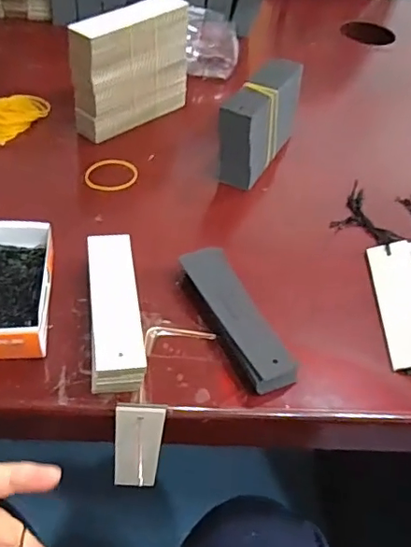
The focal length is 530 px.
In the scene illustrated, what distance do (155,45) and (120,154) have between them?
115mm

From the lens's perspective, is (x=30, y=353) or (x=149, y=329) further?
(x=149, y=329)

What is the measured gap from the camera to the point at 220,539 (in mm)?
523

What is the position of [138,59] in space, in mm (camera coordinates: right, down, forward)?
(-67, -207, 540)

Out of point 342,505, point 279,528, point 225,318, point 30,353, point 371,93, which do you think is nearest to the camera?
point 30,353

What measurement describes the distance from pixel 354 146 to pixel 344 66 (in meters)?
0.187

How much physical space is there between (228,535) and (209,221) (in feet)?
1.054

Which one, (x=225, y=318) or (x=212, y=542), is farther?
(x=212, y=542)

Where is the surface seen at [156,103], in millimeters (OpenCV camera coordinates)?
(-54, -180, 588)

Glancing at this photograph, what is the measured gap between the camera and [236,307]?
395 millimetres

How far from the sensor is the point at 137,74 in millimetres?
548

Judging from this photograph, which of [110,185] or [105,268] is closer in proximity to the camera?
[105,268]

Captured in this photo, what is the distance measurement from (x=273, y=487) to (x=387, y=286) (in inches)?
26.58

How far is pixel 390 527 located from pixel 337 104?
0.907 meters

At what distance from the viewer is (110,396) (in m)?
0.353

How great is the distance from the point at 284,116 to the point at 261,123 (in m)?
0.070

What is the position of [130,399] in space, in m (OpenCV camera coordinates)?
(-0.052, 0.086, 0.356)

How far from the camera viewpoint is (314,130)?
1.311 metres

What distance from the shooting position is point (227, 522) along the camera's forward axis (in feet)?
1.757

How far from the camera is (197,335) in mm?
399

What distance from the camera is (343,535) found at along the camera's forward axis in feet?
3.079

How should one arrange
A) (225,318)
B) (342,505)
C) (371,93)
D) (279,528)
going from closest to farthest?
(225,318), (279,528), (342,505), (371,93)

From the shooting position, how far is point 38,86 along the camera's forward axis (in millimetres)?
696
